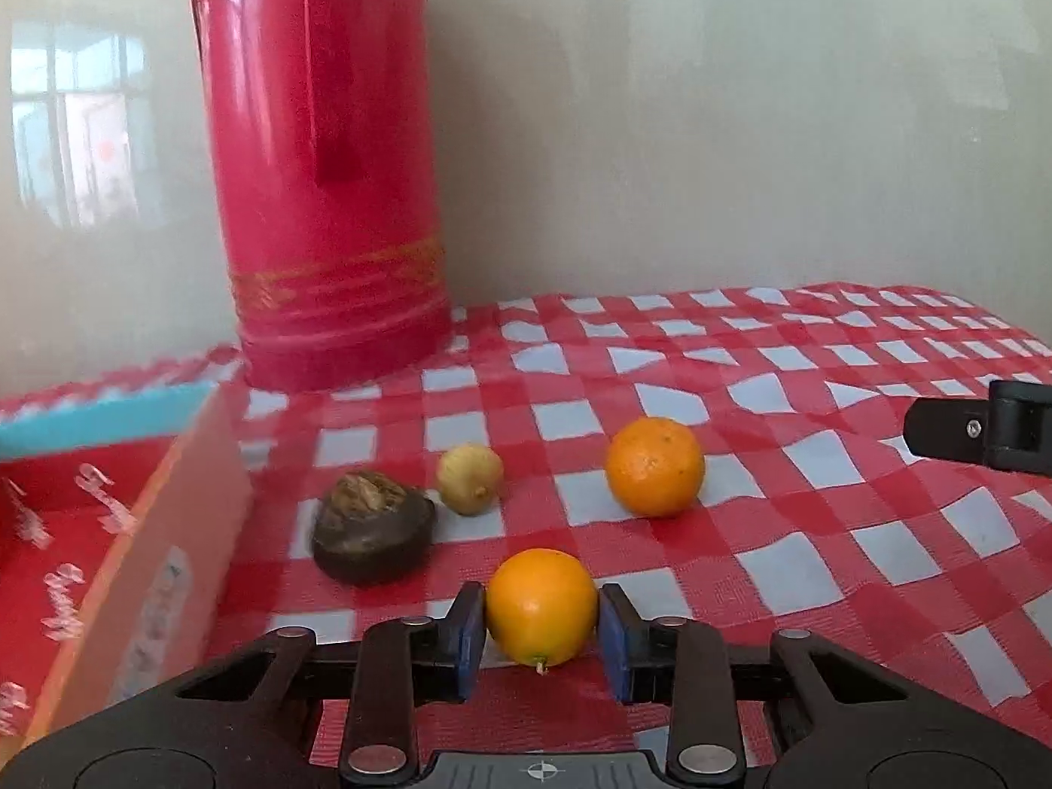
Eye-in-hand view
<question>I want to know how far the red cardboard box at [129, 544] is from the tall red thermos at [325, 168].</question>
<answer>about 8.4 inches</answer>
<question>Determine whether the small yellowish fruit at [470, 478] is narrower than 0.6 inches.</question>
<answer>no</answer>
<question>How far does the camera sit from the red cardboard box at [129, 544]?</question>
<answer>about 4.8 inches</answer>
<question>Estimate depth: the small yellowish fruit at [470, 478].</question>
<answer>about 8.4 inches</answer>
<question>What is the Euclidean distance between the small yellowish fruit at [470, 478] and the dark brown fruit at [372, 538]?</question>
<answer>about 1.8 inches</answer>
